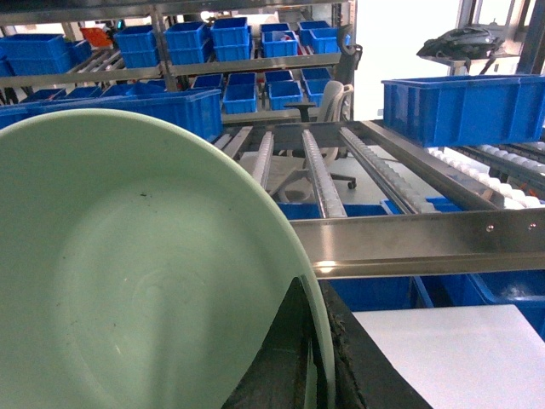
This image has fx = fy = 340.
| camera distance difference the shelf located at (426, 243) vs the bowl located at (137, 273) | 38 cm |
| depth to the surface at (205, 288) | 12 cm |
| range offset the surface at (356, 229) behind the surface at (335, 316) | 42 cm |
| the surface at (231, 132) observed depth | 130 cm |
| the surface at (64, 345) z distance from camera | 12 cm |
